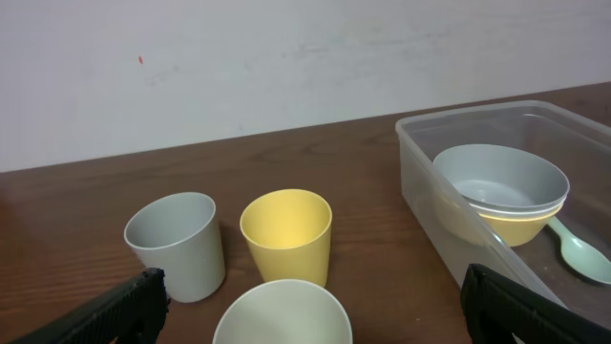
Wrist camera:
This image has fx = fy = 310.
Sideways adjustment for the pale round plastic cup at [187, 240]?
Answer:
9.5cm to the left
Where's the yellow cup at [284, 221] relative to the claw, left or right?
Answer:
left
Forward distance along the gripper's axis, fingertips to the yellow cup at [284, 221]?
Answer:
17.8cm
What distance along the pointing axis separates the jaws from the pale round plastic cup at [187, 240]?
Answer:
12.7cm
